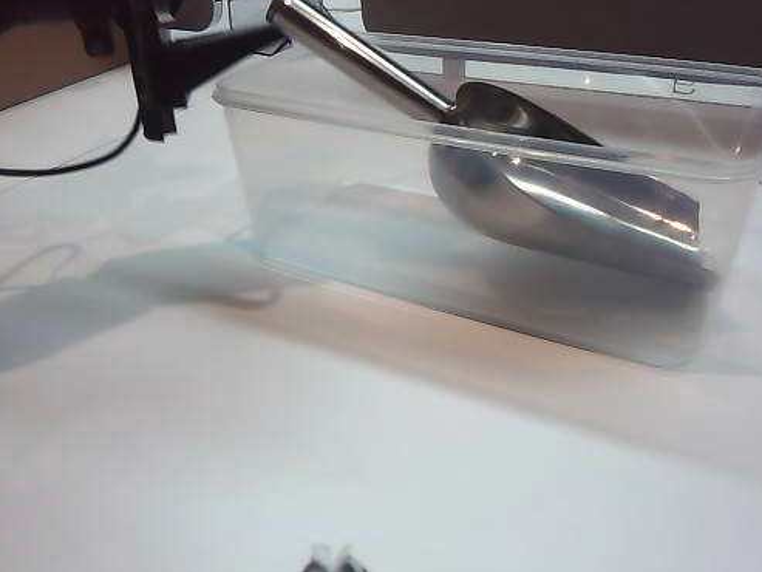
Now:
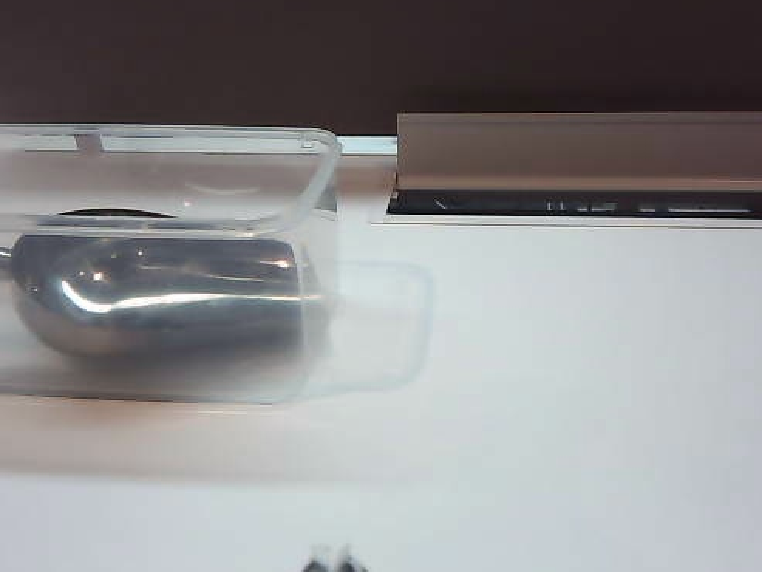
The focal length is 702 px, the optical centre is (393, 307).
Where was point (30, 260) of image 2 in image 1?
[453, 176]
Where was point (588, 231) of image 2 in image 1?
out of view
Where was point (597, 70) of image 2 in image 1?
out of view
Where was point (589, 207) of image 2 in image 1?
out of view
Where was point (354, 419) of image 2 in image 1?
[761, 407]
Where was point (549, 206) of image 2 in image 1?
out of view
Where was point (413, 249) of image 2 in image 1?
out of view
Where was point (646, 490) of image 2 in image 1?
out of view
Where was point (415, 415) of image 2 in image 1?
out of view
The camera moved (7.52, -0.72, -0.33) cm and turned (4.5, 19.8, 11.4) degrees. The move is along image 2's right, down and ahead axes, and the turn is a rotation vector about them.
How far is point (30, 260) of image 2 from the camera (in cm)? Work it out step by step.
Match in image 1: (453, 176)
Lens distortion: small
Corrected for the turn = (453, 176) rotated by (-4.5, -19.8, -11.4) degrees = (186, 244)
Parallax in x = 186 - 30 = 156 px
Pixels from centre = 186 - 393 = -207 px
Depth = (focal length · move right - pixels from centre · move ahead) / parallax = (702 · 7.52 - (-207) · (-0.33)) / 156 = (5279.04 - 68.31) / 156 = 5210.73 / 156 = 33.4 cm
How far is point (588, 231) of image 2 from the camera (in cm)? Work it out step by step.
Match in image 1: out of view, so can't triangulate
Estimated depth ≈ 52.0 cm
